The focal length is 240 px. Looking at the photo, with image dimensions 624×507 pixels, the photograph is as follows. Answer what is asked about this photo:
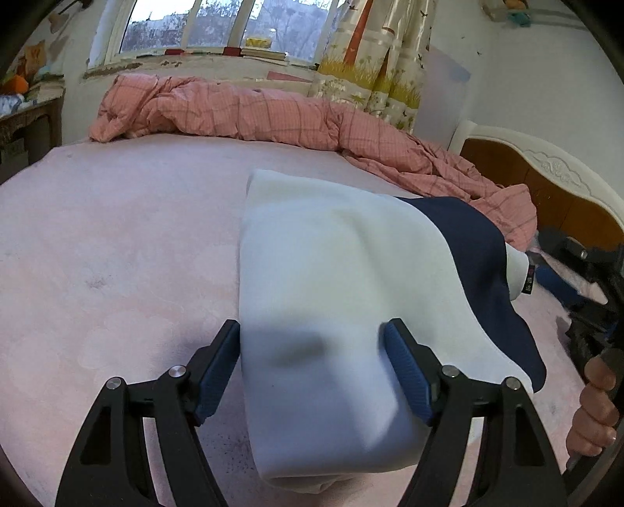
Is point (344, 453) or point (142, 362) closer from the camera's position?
point (344, 453)

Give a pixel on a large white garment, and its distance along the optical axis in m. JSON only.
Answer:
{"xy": [332, 265], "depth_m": 0.139}

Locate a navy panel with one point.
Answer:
(476,250)

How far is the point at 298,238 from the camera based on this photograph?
0.151 meters

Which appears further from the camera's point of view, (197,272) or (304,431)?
(197,272)

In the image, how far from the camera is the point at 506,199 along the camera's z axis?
0.586m

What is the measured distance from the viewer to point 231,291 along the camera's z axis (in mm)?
195

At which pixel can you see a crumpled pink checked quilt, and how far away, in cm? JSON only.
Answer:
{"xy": [242, 113], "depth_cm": 65.2}

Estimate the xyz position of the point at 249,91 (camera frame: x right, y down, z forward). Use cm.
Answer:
(-21.2, -58.5, 65.9)

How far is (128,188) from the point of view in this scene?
290 millimetres

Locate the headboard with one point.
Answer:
(546, 176)

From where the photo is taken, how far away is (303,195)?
18.6cm

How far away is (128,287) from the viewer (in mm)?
159

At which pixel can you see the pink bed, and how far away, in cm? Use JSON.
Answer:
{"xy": [117, 254], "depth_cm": 18.2}

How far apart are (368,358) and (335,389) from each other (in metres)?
0.022

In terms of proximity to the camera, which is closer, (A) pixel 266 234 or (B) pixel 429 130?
(A) pixel 266 234

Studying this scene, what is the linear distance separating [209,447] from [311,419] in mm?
66

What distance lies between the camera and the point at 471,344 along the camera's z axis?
4.85 inches

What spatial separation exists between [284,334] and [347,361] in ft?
0.108

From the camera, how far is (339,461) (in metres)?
0.075

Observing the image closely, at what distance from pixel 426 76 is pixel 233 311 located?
1493 mm

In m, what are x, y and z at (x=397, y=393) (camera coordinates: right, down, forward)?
(0.040, 0.060, 0.092)
